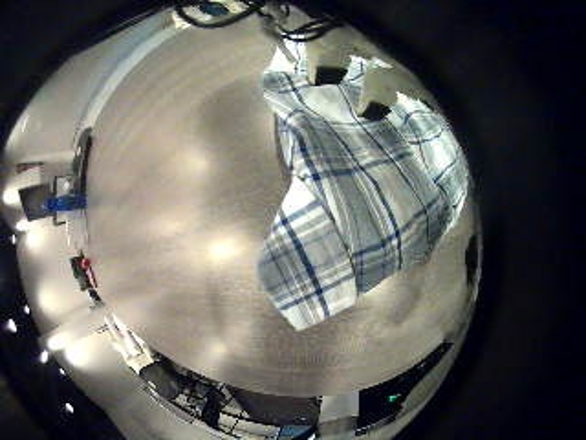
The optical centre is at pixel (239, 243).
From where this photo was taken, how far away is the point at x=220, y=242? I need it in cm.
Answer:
Around 13.4 centimeters.
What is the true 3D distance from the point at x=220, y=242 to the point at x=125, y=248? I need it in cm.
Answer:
Around 23.6 centimeters.
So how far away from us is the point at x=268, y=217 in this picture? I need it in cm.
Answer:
Around 11.1 centimeters.
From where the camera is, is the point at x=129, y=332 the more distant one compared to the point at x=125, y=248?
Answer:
Yes.
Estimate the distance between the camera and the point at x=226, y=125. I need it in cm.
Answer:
Around 10.6 centimeters.
